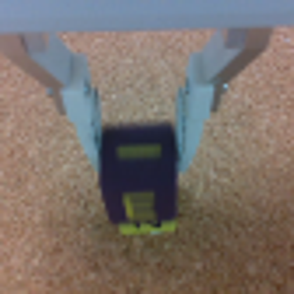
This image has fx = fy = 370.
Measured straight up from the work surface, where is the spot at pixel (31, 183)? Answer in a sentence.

Its height is 0.0 cm.

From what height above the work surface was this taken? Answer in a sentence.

It's 21.6 cm up.

